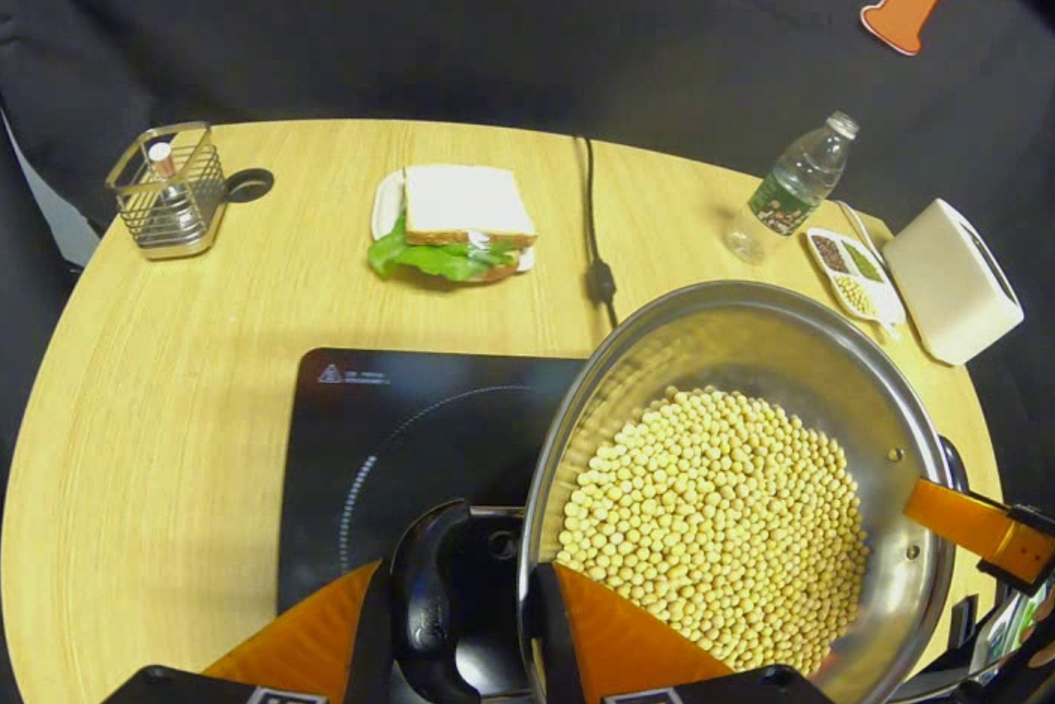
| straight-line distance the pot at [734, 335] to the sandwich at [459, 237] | 8 inches. |
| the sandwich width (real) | 4 inches. |
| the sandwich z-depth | 14 inches. |
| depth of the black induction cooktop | 10 inches. |
